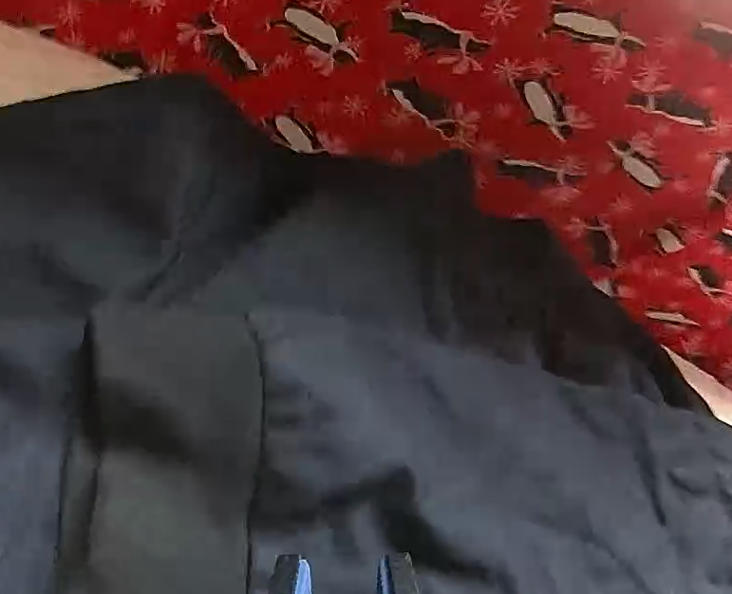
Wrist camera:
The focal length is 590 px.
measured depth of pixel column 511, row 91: 12.9 in
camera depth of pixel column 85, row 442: 6.5 in
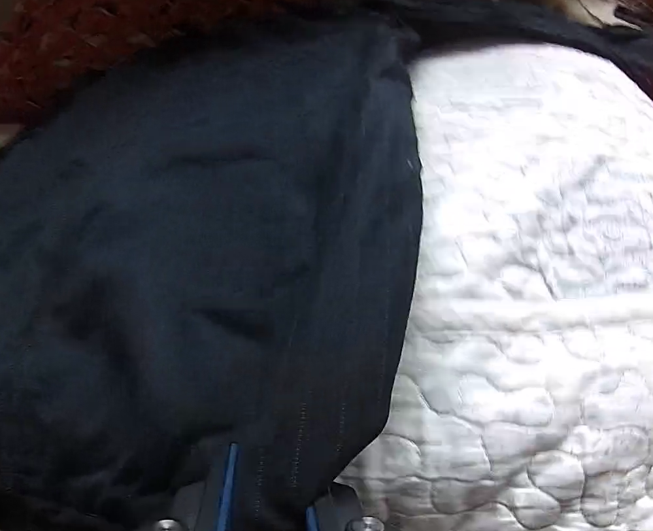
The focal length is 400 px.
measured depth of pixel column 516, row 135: 8.3 in
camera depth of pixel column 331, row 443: 4.1 in
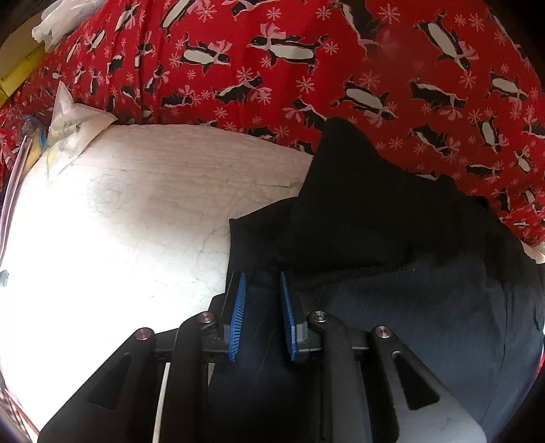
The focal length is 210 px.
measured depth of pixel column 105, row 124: 8.2 in
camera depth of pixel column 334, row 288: 4.5 in
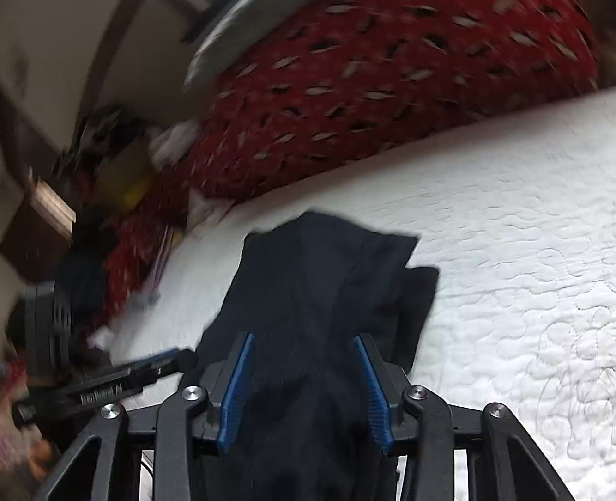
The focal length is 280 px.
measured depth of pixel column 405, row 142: 17.7 in
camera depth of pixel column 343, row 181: 18.2 in
